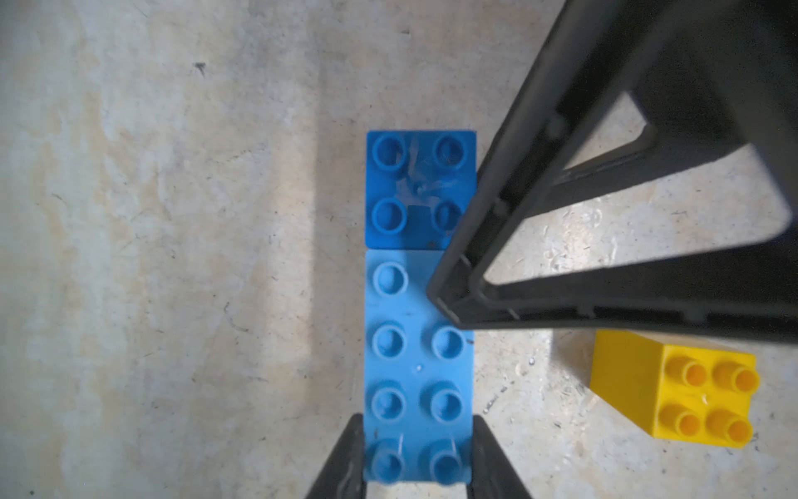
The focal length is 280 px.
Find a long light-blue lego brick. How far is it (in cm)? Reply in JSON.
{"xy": [419, 354], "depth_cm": 7.5}
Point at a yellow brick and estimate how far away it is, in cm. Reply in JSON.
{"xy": [680, 383], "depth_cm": 9.3}
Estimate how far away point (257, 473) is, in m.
0.14
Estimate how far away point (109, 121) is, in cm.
13.5
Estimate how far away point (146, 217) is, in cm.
13.6
